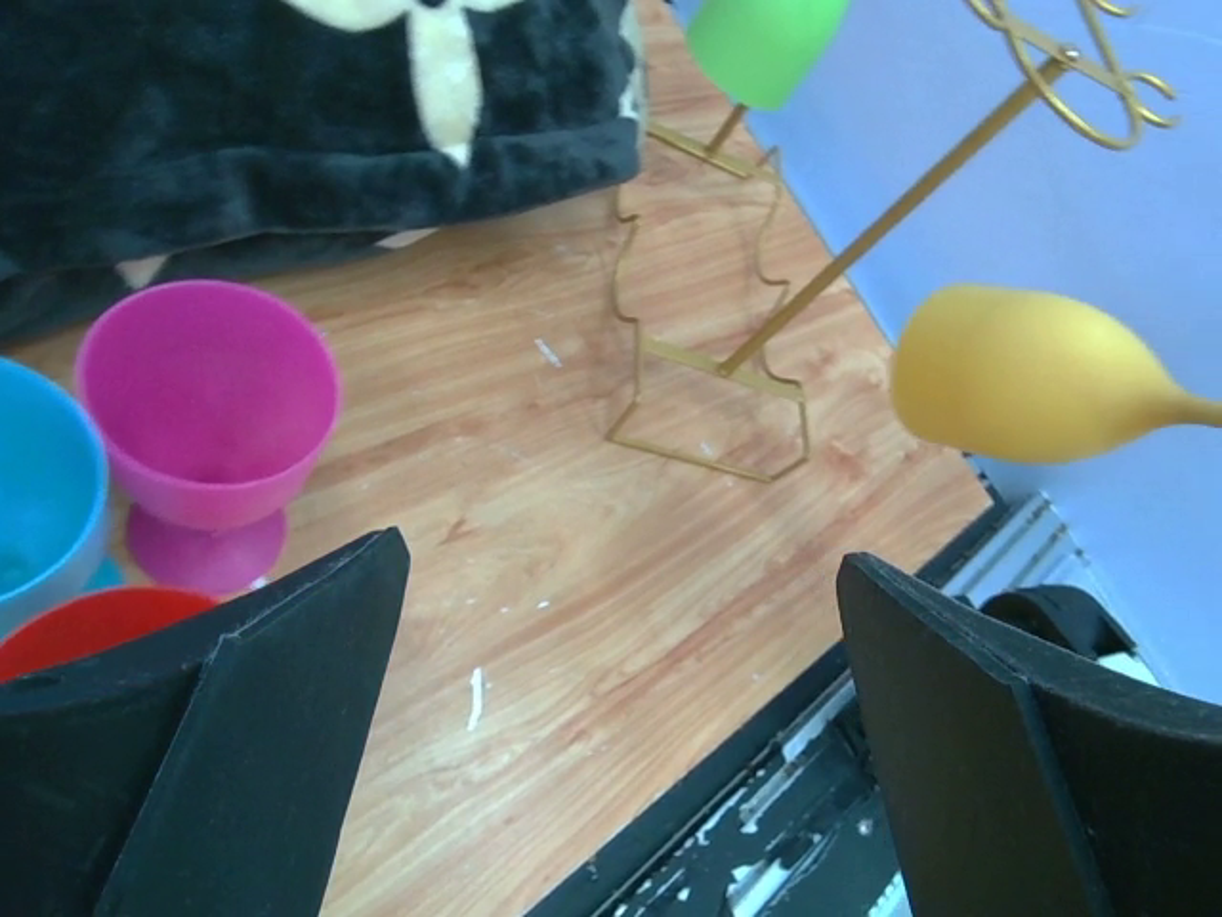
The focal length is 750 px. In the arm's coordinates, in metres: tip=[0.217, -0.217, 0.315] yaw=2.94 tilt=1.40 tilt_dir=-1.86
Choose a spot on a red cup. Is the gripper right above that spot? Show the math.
Red cup: pixel (96, 621)
Going straight down, the gripper lands at: (358, 748)
Error right in the picture ≈ -0.108 m
Error up in the picture ≈ 0.010 m
Picture right, in the arm's axes = (cos(yaw), sin(yaw)) = (cos(2.94), sin(2.94)) = (-0.980, 0.200)
Picture up, in the arm's axes = (-sin(yaw), cos(yaw)) = (-0.200, -0.980)
Move = error right × picture right + error up × picture up = -0.108 × (-0.980, 0.200) + 0.010 × (-0.200, -0.980) = (0.104, -0.031) m
Target = tip + move = (0.217, -0.217) + (0.104, -0.031) = (0.321, -0.248) m
Distance to move = √(0.104² + (-0.031)²) = 0.109 m
Lined up (within 0.02 m)? 0.109 ≥ 0.02, so no
